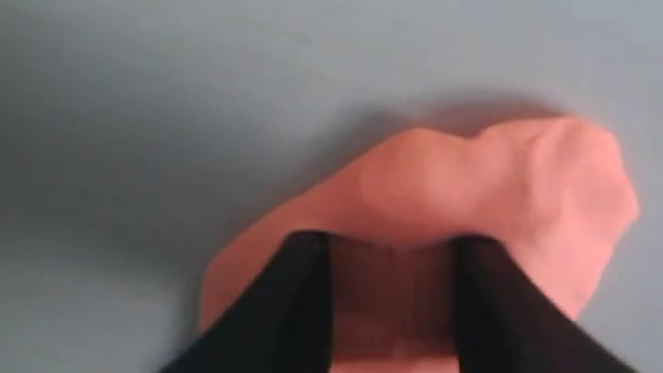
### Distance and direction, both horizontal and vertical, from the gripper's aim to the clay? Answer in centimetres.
2.1 cm to the right, then 2.3 cm up

